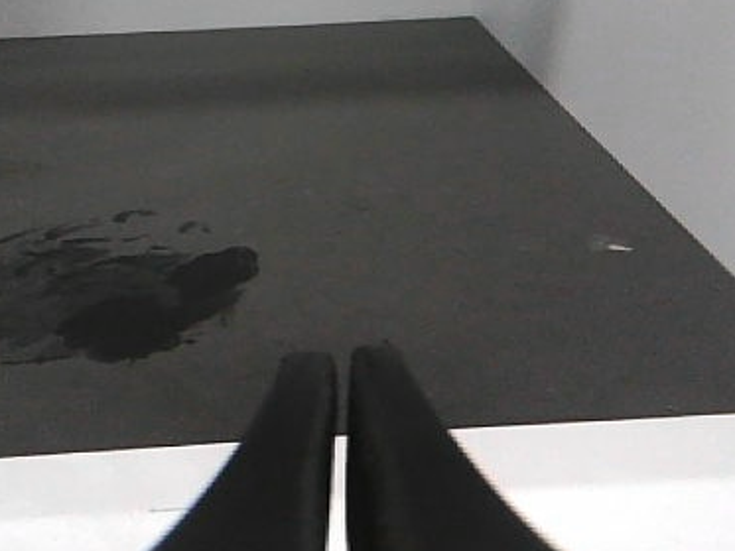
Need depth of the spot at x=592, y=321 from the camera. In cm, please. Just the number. 38.3
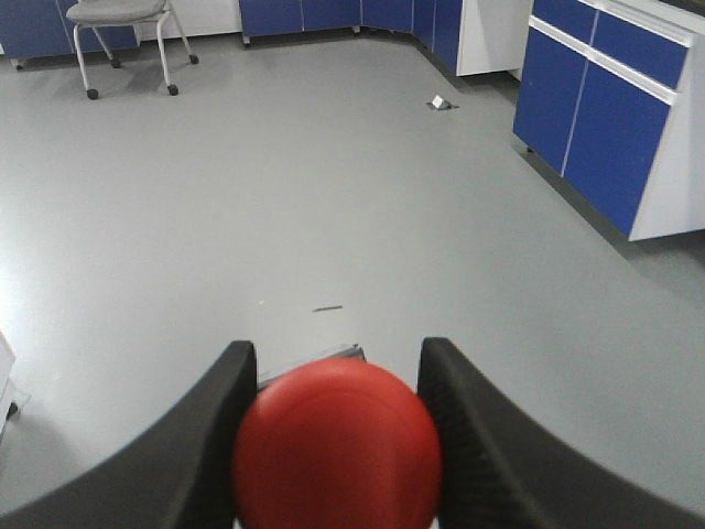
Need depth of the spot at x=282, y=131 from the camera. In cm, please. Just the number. 253.8
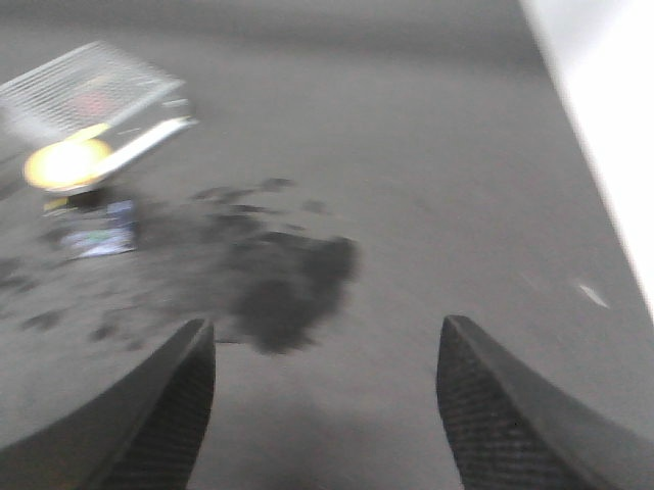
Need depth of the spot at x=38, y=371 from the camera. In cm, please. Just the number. 29.5
